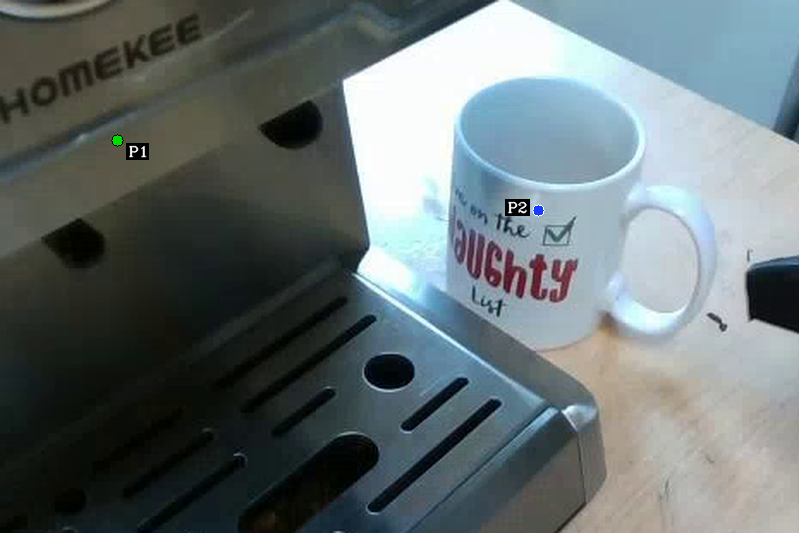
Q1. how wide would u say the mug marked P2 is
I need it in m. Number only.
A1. 0.108

